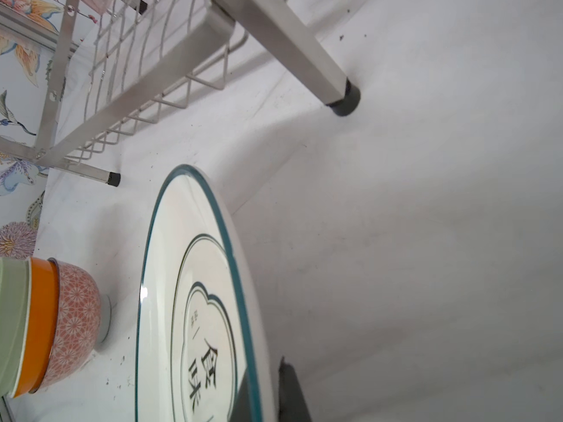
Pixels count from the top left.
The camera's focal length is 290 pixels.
pixel (x=172, y=64) or pixel (x=286, y=404) nearer to camera
Format: JSON
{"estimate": "pixel (x=286, y=404)"}
Give an estimate of the distance between pixel (x=172, y=64) and pixel (x=286, y=404). Give it in centimeters. Format: JSON
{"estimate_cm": 12.2}
quick check: pixel (x=517, y=420) or pixel (x=378, y=223) closer to cam? Format: JSON
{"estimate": "pixel (x=517, y=420)"}
What is the distance between pixel (x=404, y=398) and pixel (x=517, y=420), measured point to point? Give it in centimeters. Format: JSON
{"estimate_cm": 3.5}
Could you estimate how far pixel (x=404, y=398) is from the camera? Give it in centimeters. Format: JSON
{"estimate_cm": 11.7}
Distance of pixel (x=547, y=95) from the lens? Give it in centimeters. Format: JSON
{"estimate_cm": 10.4}
